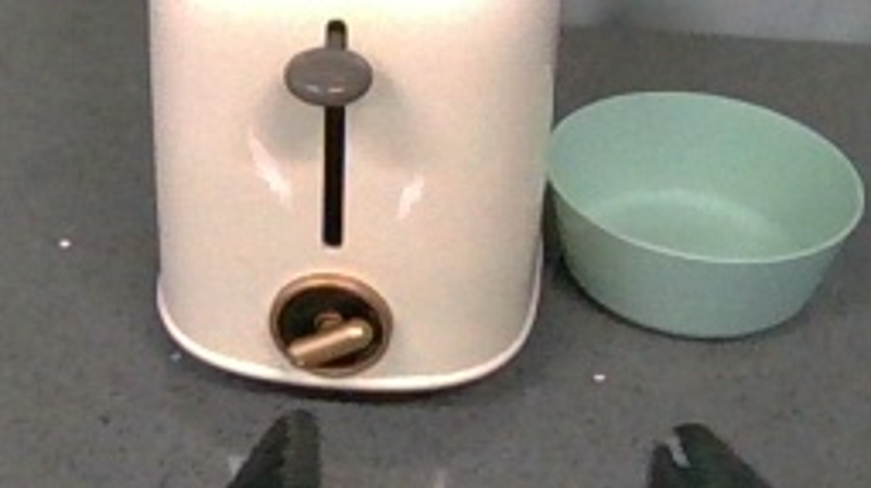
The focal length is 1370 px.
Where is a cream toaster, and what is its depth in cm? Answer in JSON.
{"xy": [353, 56], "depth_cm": 37.3}
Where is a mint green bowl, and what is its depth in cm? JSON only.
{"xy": [705, 209], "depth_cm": 57.3}
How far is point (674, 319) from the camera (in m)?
0.493
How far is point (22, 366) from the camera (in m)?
0.482
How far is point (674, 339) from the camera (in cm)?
50.5
